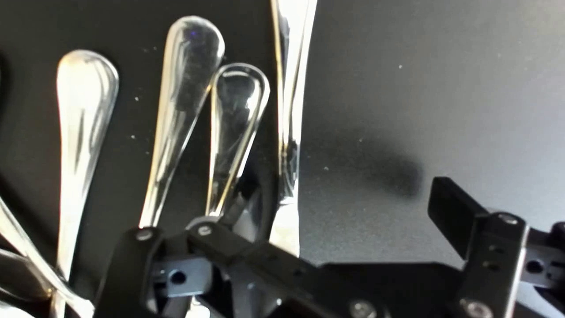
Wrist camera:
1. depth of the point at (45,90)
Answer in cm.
Estimated at 12.4 cm.
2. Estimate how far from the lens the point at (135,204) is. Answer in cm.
Around 14.4 cm.
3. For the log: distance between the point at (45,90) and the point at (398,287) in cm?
Approximately 14.1 cm.
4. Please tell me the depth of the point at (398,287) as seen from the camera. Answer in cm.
Around 8.6 cm.
